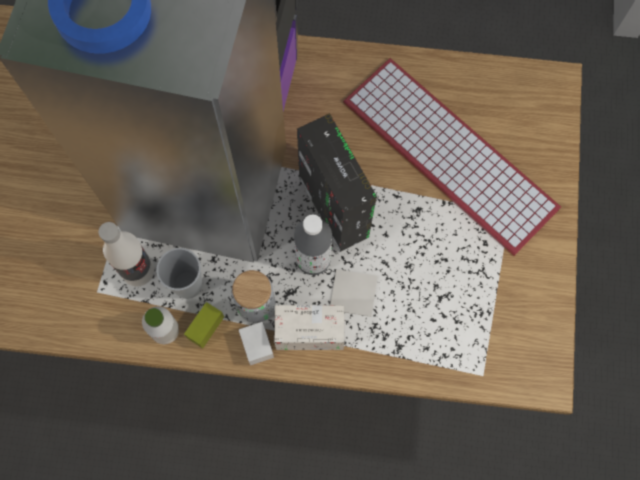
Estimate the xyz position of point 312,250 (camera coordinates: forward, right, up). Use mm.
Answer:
(1423, -12, -17)

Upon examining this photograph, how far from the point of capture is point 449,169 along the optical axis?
160.6 cm

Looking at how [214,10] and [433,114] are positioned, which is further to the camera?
[433,114]

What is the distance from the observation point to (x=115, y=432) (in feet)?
7.449

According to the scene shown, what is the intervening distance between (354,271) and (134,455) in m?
1.012

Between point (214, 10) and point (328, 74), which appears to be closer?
point (214, 10)

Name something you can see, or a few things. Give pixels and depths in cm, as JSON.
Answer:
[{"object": "box", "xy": [335, 182], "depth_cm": 137.7}, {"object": "block", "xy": [256, 343], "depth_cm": 148.5}]

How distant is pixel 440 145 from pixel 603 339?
1.011 meters

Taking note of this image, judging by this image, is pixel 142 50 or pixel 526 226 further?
pixel 526 226

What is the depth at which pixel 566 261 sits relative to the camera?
157.2cm

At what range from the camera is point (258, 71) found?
1.162m

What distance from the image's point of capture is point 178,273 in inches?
61.03

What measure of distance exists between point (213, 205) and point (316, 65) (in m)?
0.507

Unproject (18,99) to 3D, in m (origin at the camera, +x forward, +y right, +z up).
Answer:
(1.665, -0.579, 0.270)

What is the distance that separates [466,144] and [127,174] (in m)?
0.670

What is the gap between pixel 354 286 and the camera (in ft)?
5.090

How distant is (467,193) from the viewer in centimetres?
159.2

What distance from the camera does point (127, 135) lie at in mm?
1101
